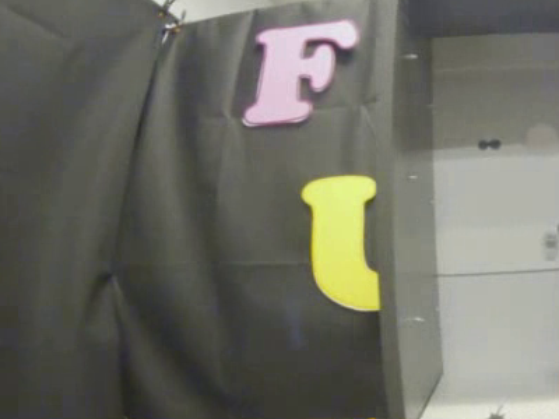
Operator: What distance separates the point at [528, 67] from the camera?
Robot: about 26.2 in
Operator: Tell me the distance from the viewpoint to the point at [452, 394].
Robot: about 19.1 in
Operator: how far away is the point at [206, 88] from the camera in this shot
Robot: about 51.0 in
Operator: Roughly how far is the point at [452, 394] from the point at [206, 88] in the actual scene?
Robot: about 44.5 in
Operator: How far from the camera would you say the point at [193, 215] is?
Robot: about 45.4 in
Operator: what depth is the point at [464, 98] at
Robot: about 27.7 in
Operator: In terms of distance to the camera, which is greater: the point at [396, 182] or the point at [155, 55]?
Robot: the point at [155, 55]
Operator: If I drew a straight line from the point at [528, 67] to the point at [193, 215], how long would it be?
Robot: about 34.3 in
